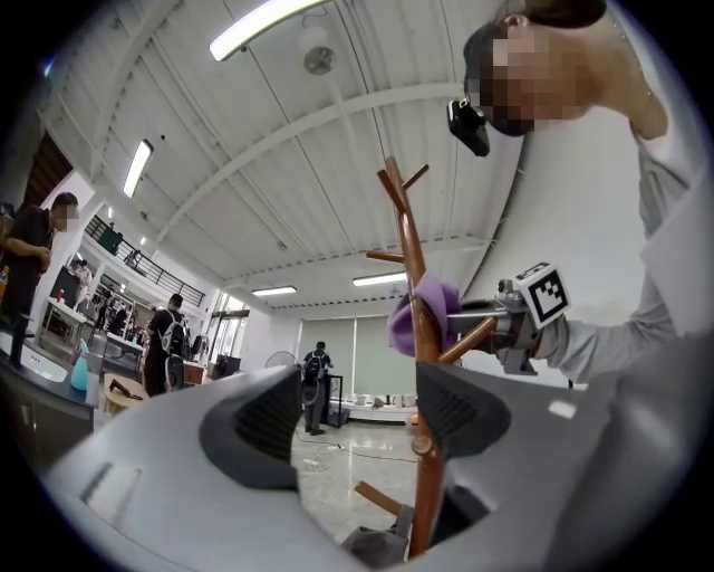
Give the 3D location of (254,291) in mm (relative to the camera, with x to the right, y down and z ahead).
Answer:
(-2184, 158, 3150)

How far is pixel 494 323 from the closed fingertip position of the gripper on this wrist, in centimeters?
17.0

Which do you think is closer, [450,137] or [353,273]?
[450,137]

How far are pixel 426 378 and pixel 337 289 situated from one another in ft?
12.12

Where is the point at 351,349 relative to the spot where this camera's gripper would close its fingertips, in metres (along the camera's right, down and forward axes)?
(-0.203, 1.541, 3.790)

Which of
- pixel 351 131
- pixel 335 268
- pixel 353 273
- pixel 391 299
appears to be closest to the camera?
pixel 351 131

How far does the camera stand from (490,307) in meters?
0.20

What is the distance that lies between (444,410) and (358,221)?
216.3 cm

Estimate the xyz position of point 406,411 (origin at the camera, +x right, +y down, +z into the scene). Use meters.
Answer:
(0.921, 2.539, 2.777)

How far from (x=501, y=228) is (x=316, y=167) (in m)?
2.42

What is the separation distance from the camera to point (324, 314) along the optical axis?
14.106 feet

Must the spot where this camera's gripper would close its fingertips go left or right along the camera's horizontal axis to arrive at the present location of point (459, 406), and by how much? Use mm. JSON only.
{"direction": "right", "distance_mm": 31}

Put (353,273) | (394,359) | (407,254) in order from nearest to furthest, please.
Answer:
1. (407,254)
2. (353,273)
3. (394,359)

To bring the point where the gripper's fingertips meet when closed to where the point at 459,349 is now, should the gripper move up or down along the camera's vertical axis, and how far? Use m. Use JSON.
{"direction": "down", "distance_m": 0.026}

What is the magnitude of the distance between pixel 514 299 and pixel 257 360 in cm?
541.3

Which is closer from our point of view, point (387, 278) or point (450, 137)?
point (450, 137)

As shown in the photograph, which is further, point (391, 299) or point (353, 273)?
point (391, 299)

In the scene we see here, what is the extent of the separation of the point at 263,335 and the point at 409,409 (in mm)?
4208

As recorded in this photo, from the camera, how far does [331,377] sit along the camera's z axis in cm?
301.2

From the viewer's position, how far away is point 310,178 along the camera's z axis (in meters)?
1.53

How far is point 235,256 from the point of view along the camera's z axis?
2.69m

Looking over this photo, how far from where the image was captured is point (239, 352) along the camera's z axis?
13.674 feet

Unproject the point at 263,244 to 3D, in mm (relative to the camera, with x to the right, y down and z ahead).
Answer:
(-1537, -629, 2430)

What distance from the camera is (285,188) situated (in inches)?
63.72

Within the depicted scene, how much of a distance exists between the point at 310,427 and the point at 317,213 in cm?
328.2

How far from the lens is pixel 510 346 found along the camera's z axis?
166mm

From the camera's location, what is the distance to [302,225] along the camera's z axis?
2108mm
